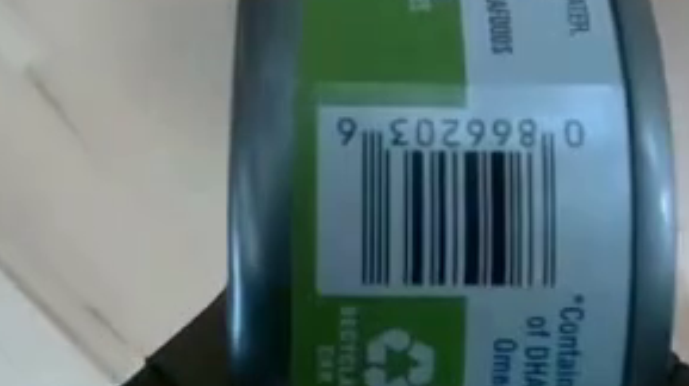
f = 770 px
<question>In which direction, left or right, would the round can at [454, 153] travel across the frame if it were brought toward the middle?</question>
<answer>left</answer>
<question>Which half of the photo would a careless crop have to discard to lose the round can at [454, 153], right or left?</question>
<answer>right</answer>
